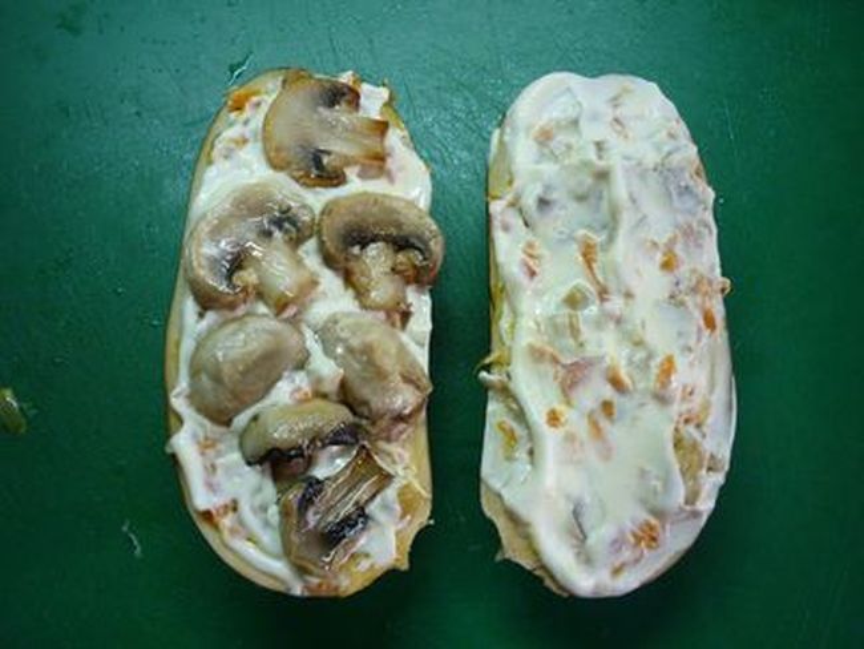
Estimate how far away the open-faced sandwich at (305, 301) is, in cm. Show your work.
Opposite edges: (315, 72), (288, 595)
Actual size ~ 17.9 cm
Size in pixels = sqrt((315 - 288)**2 + (595 - 72)**2) = 524 px
Focal length ~ 820 px
Distance = focal length * actual size / size in pixels = 820 * 17.9 / 524 = 28.0 cm
